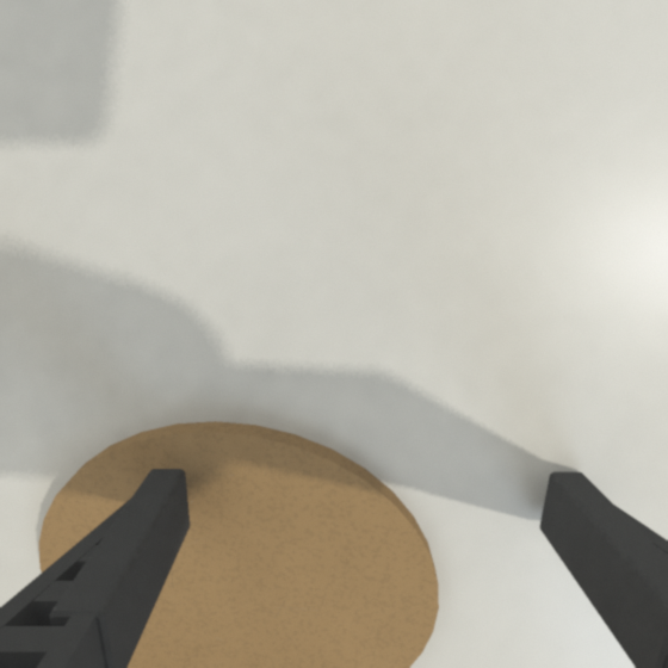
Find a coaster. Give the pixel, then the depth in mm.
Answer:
(265,551), 97 mm

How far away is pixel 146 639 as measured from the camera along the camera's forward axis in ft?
0.37

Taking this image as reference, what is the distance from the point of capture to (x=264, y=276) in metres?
0.08

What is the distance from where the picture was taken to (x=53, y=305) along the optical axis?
81 millimetres

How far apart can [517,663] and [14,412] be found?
14.7 centimetres

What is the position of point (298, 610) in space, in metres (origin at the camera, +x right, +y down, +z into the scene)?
(-0.009, 0.072, 0.104)

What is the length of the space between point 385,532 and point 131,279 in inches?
3.06

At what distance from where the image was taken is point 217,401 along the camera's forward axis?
8.7 cm

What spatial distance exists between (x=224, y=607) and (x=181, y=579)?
1.4 centimetres

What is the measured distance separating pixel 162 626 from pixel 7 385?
7.6cm

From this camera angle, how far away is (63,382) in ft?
0.29

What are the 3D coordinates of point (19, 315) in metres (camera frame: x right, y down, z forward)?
(-0.065, -0.004, 0.082)

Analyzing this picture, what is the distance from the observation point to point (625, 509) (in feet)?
0.30

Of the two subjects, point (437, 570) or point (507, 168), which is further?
point (437, 570)

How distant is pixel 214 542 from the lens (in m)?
0.10

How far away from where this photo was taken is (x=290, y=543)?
96 millimetres
